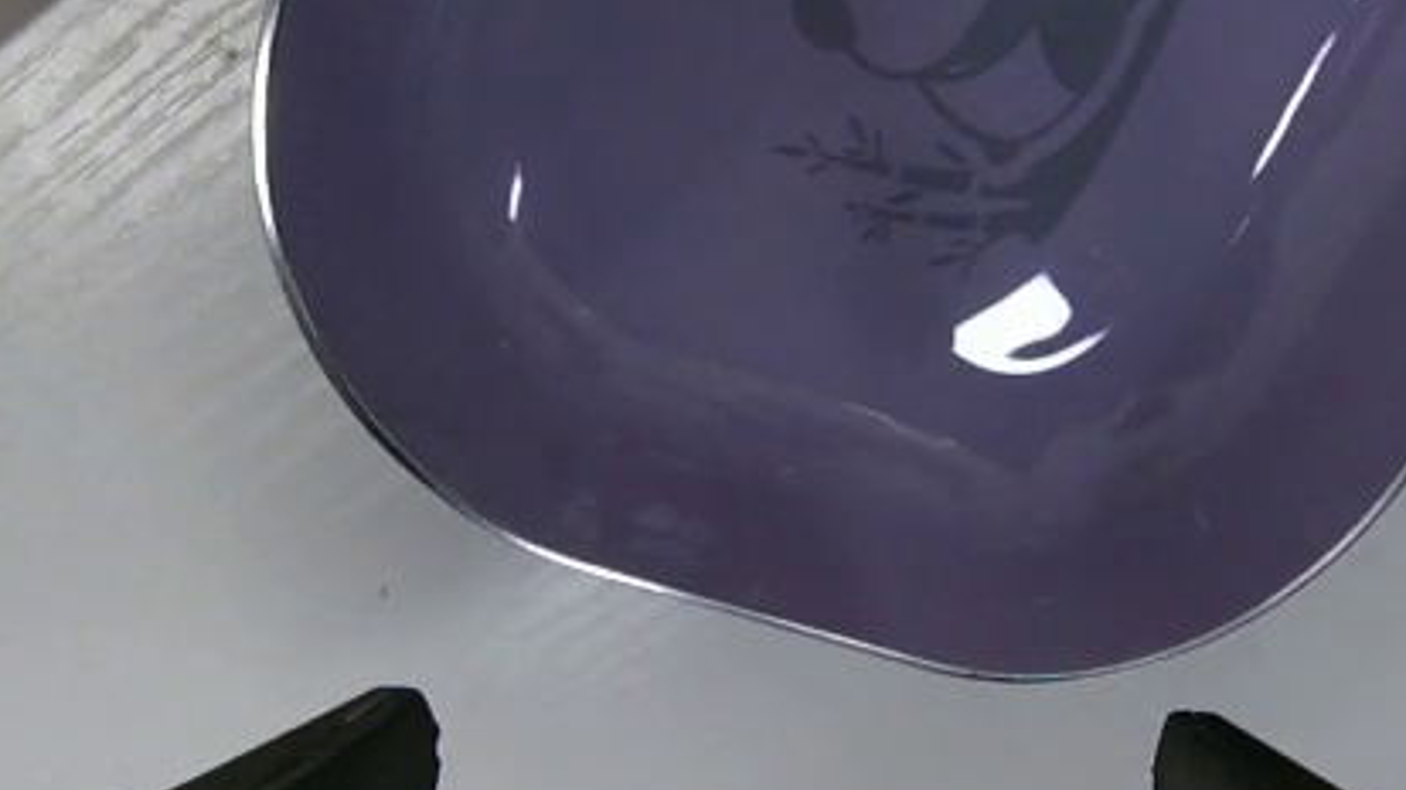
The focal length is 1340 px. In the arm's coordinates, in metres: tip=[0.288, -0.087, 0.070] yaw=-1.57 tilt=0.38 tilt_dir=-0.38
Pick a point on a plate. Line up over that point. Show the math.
Plate: at (934, 209)
Going straight down, the gripper lands at: (763, 597)
Gap right in the picture: about 0.026 m
Gap up in the picture: about 0.042 m
Picture right, in the arm's axes = (cos(yaw), sin(yaw)) = (cos(-1.57), sin(-1.57)) = (0.001, -1.000)
Picture up, in the arm's axes = (-sin(yaw), cos(yaw)) = (1.000, 0.001)
Move = gap right * picture right + gap up * picture up = 0.026 * (0.001, -1.000) + 0.042 * (1.000, 0.001) = (0.042, -0.026) m
New position = tip + move = (0.288, -0.087) + (0.042, -0.026) = (0.330, -0.113) m
Distance to move = sqrt(0.042^2 + (-0.026)^2) = 0.049 m
Already lined up (within 0.02 m)? 0.049 >= 0.02, so no
